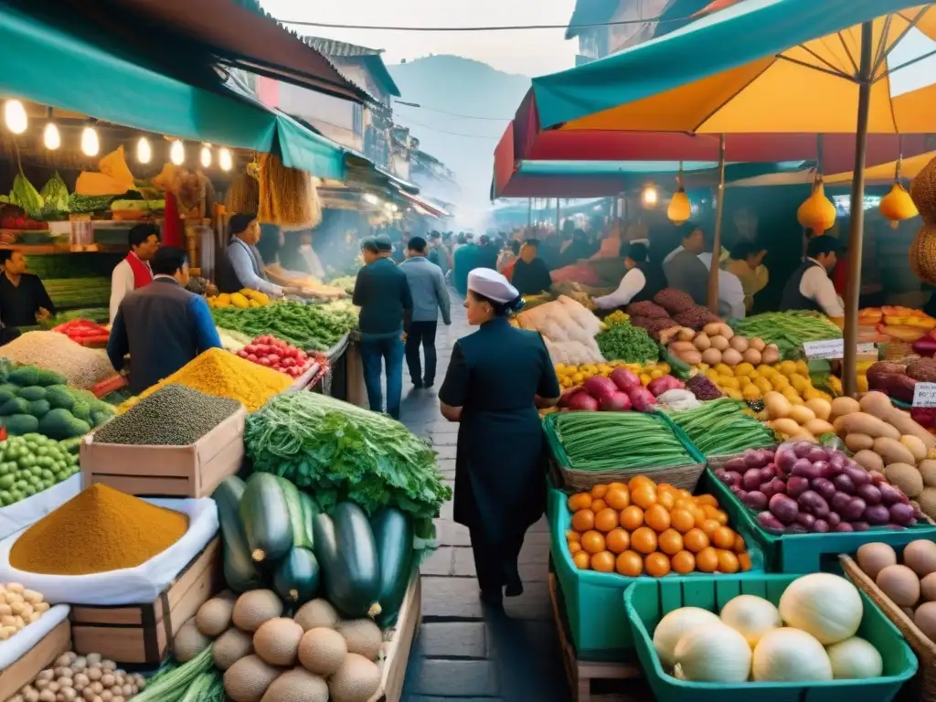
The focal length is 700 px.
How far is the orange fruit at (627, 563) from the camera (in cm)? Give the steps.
Edges: (615, 563), (643, 563)
Real size ~ 12.5 cm
Size in the image = 643 - 615 = 28 px
Depth = focal length * real size / size in the image = 700 * 12.5 / 28 = 312.5 cm
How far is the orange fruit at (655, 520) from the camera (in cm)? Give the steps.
Edges: (657, 503), (657, 532)
Real size ~ 13.4 cm
Size in the image = 532 - 503 = 29 px
Depth = focal length * real size / size in the image = 700 * 13.4 / 29 = 323.4 cm
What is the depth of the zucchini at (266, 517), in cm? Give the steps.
Edges: (255, 472), (277, 560)
Real size ~ 36.7 cm
Size in the image = sqrt((277 - 255)**2 + (560 - 472)**2) = 91 px
Depth = focal length * real size / size in the image = 700 * 36.7 / 91 = 282.3 cm
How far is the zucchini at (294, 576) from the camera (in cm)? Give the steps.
Edges: (294, 546), (294, 605)
Real size ~ 23.2 cm
Size in the image = 605 - 546 = 59 px
Depth = focal length * real size / size in the image = 700 * 23.2 / 59 = 275.3 cm
